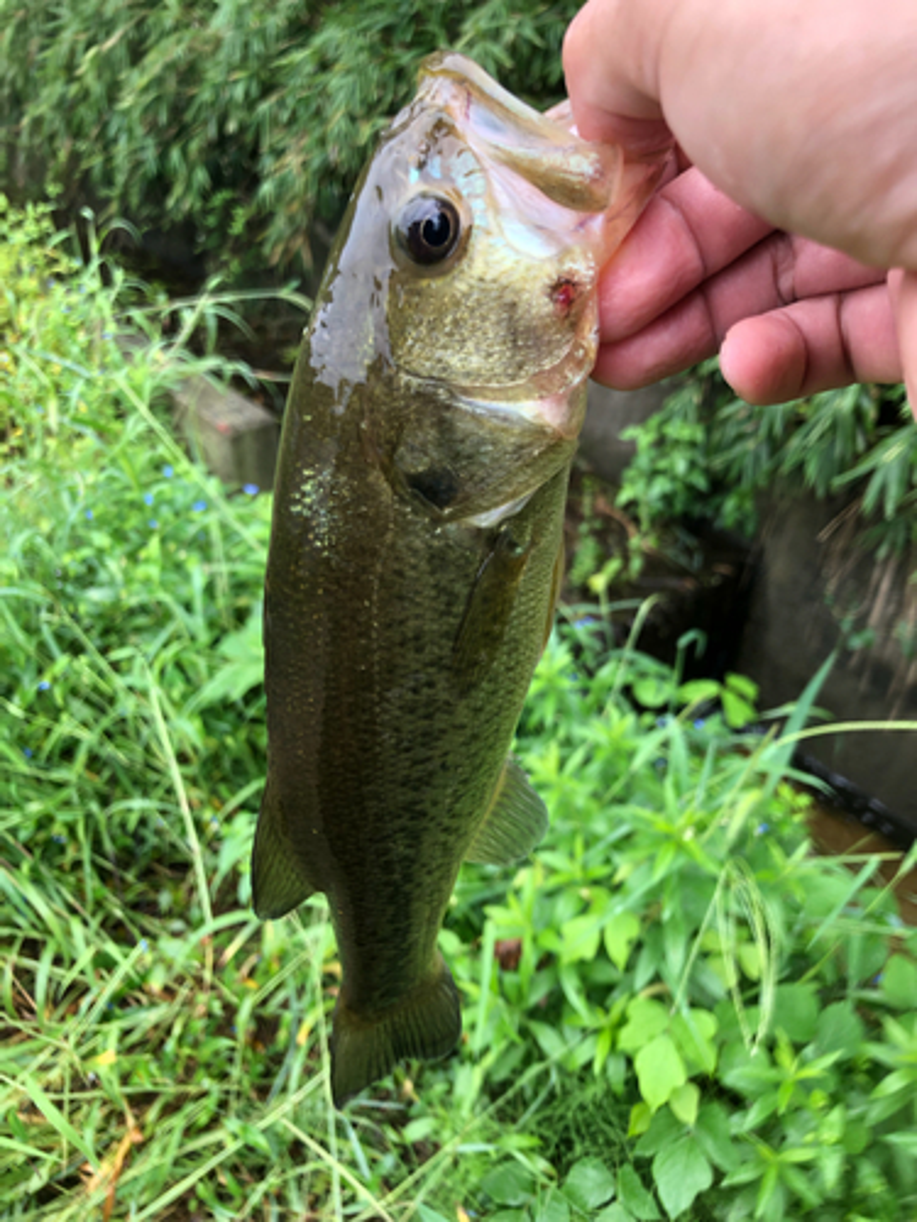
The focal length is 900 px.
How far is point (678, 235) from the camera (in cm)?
27.1
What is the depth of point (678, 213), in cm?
27.0
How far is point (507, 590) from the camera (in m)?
0.23
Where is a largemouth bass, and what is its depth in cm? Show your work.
Location: (429, 538)
Edges: (341, 1103), (487, 76)
Size in pixels = sqrt((487 - 341)^2 + (1103 - 76)^2) = 1037 px
True size ≈ 26.0 cm
Distance from the camera = focal length * true size / size in pixels = 900 * 26.0 / 1037 = 22.6 cm
